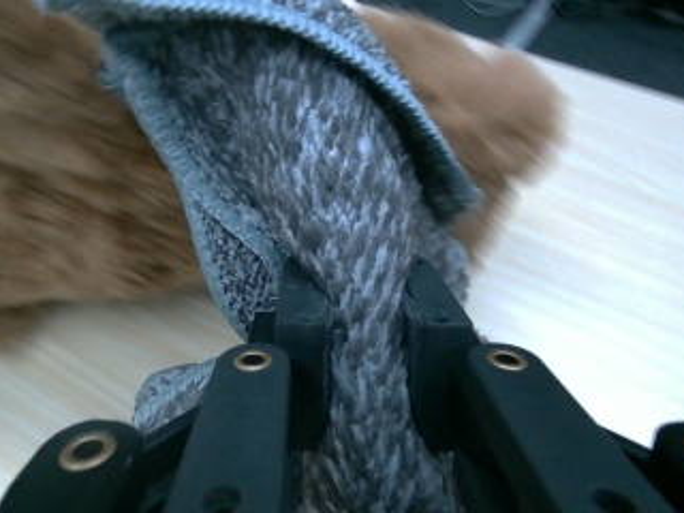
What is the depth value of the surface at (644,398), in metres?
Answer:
Roughly 0.214 m from the viewpoint.
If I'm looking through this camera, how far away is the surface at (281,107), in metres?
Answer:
I'd estimate 0.089 m.
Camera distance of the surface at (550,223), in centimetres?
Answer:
Looks like 27.4 cm.
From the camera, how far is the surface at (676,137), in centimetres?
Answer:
The surface at (676,137) sits about 33.5 cm away.
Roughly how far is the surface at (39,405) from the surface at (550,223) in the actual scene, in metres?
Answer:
Best guess: 0.272 m.
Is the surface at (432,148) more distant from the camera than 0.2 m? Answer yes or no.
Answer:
no
